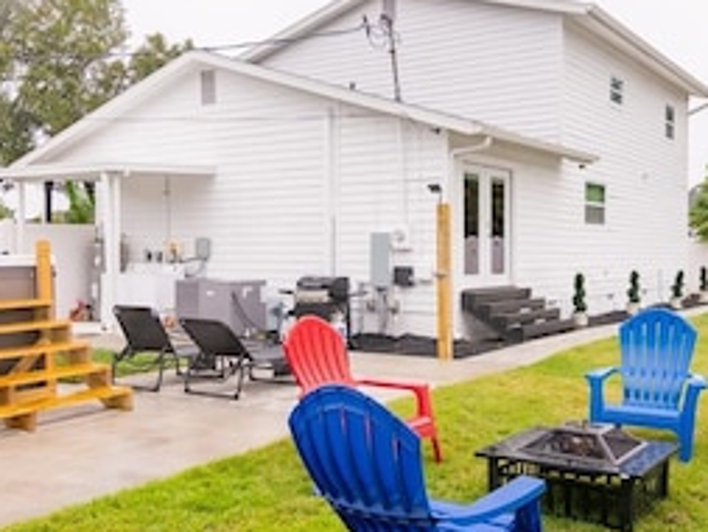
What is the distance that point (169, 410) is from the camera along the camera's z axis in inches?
308

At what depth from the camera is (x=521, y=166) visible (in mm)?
13446

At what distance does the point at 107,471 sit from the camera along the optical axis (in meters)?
5.73

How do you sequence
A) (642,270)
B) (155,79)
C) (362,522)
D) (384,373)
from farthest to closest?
1. (642,270)
2. (155,79)
3. (384,373)
4. (362,522)

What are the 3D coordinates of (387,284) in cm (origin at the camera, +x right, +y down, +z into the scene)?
(57, 28, 1227)

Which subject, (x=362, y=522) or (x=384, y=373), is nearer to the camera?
(x=362, y=522)

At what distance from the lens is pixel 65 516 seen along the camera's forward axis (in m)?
4.74

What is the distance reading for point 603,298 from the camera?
16.3m

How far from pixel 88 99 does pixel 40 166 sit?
44.0 feet

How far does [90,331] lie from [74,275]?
2.64m

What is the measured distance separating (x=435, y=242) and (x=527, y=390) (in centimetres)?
413

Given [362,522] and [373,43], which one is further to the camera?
[373,43]

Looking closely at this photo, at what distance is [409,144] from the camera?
12.0m

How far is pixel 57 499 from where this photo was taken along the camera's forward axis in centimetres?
514

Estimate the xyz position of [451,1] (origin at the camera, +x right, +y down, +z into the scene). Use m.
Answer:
(1.95, -5.11, 15.08)

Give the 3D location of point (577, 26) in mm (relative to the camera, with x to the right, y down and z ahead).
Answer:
(4286, -4537, 14561)

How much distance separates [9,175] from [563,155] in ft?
34.0

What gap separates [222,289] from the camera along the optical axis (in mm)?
11310

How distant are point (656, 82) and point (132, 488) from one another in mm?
16936

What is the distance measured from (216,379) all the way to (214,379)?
0.24 feet

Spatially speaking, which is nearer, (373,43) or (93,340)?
(93,340)

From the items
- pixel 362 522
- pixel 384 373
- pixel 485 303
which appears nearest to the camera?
pixel 362 522

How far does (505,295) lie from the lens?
1264cm
